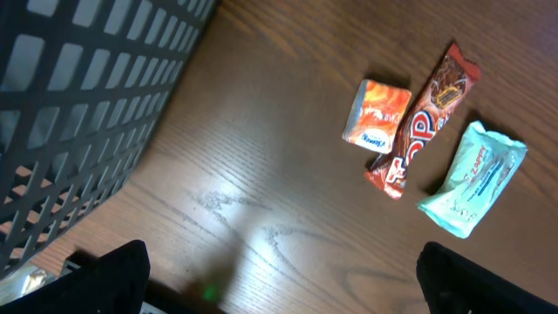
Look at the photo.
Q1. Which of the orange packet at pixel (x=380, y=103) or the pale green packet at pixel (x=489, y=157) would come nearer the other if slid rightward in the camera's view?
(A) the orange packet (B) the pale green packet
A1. A

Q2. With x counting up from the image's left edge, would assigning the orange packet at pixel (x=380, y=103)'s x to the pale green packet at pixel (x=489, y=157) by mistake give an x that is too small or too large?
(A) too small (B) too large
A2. A

